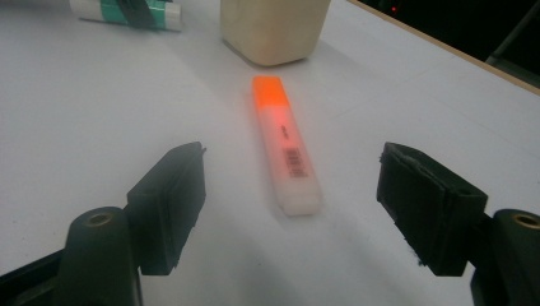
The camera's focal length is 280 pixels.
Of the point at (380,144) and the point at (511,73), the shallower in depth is the point at (380,144).
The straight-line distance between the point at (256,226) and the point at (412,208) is 8.4 centimetres.
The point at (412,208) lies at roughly 8.2 centimetres from the camera.
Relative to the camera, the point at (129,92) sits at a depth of 20.2 centimetres.
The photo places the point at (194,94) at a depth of 21.4 centimetres.
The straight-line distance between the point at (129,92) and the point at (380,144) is 19.3 centimetres.
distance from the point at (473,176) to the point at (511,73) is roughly 154.3 centimetres
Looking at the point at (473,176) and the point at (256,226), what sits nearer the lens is the point at (256,226).
